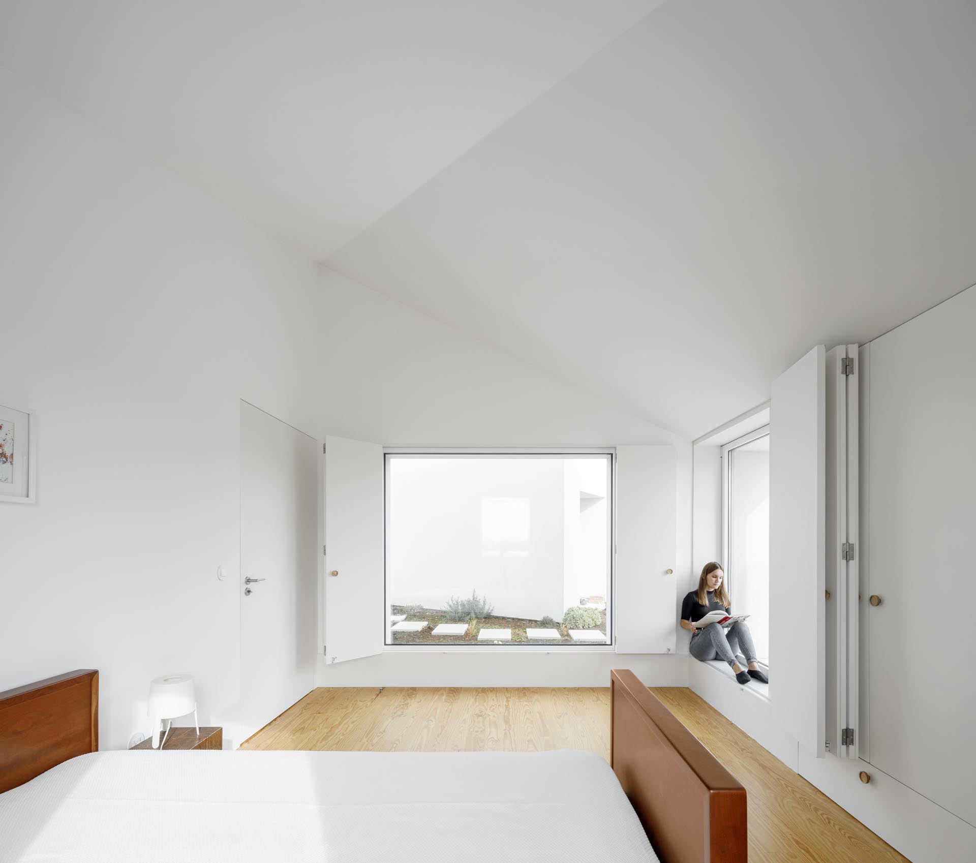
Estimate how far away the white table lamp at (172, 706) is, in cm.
280.1
